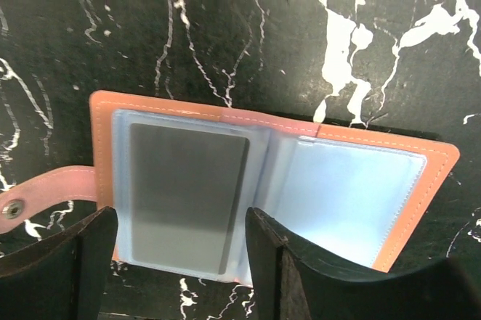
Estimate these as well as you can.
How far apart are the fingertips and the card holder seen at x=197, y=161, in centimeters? About 2.7 cm
